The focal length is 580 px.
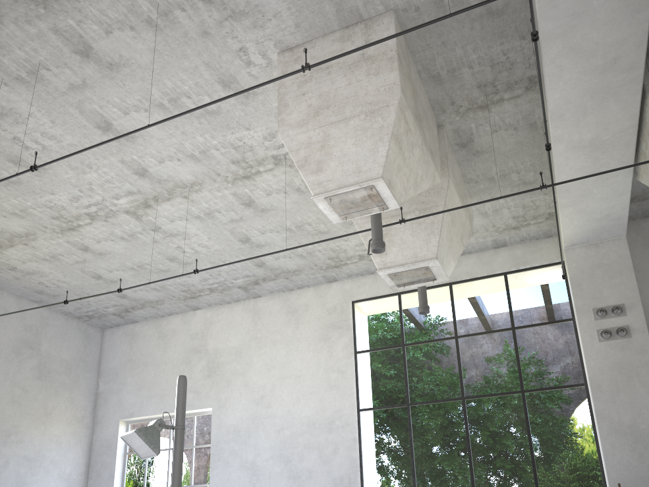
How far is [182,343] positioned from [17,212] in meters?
7.21

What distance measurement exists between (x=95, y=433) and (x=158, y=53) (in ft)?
46.9

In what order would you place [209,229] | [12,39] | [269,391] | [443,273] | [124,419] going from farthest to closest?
[124,419]
[269,391]
[209,229]
[443,273]
[12,39]

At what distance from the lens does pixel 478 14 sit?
924 cm

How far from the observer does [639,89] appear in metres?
9.64

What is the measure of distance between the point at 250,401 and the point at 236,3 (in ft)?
38.4

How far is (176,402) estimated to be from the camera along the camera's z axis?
294cm

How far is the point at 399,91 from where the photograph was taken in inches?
331

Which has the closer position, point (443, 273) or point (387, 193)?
point (387, 193)

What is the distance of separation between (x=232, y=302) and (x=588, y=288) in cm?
1071

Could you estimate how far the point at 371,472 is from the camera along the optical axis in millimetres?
23298

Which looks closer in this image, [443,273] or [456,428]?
[443,273]

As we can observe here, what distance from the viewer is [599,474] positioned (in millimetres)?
23193

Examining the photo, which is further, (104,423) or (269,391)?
(104,423)

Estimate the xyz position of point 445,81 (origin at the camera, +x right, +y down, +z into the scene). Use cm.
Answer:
(207, -275, 1043)

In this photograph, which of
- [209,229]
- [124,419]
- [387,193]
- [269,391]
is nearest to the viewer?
[387,193]

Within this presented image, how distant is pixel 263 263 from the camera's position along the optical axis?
1652 cm

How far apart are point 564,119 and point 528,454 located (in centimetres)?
1896

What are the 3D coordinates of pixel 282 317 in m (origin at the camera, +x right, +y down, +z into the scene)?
(-1.30, 2.31, 17.99)

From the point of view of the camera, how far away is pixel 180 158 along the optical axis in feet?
39.7

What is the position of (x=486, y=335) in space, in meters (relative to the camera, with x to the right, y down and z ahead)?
(9.38, 5.32, 33.07)

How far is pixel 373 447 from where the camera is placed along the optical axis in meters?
24.3

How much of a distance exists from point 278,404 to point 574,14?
490 inches
